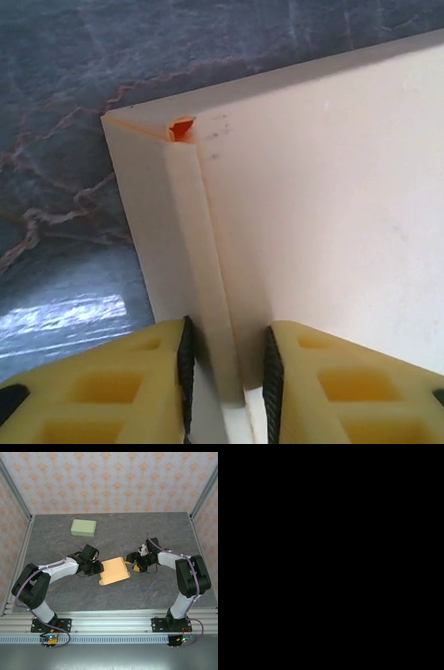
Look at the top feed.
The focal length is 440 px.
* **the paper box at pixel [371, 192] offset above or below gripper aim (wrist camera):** 2.7 centimetres up.
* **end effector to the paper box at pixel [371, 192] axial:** 1.8 centimetres.
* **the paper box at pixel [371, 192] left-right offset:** 3.2 centimetres right.
